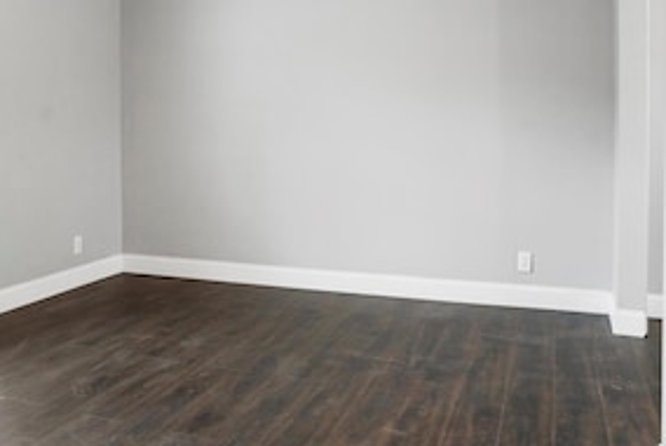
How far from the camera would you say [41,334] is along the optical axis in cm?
418

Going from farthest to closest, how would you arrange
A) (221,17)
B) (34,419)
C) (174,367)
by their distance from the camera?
(221,17) → (174,367) → (34,419)

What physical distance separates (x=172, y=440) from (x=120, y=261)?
3.21 m

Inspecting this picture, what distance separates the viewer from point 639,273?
177 inches

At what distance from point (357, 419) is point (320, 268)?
7.52 feet

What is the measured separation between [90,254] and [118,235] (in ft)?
1.28

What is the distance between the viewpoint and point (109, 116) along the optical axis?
560 centimetres

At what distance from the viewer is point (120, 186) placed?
581 centimetres

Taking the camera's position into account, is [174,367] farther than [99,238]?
No

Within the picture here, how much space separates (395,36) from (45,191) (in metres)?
2.71

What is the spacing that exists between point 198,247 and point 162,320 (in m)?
1.22

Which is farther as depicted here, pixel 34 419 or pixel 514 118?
pixel 514 118

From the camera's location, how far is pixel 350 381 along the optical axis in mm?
3631

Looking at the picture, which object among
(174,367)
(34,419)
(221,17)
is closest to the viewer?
(34,419)

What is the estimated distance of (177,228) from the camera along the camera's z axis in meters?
5.74

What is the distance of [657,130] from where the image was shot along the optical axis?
4933 mm

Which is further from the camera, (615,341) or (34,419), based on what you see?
(615,341)

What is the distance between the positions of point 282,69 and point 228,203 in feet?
3.68

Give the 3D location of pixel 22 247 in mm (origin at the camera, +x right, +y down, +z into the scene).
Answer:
(-2122, 166, 4745)

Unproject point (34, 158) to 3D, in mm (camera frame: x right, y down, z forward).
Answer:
(-2085, -447, 4791)

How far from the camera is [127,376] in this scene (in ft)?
11.7

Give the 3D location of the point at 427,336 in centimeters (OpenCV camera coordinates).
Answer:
(53, 64, 437)

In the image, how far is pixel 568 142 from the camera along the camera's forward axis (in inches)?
192
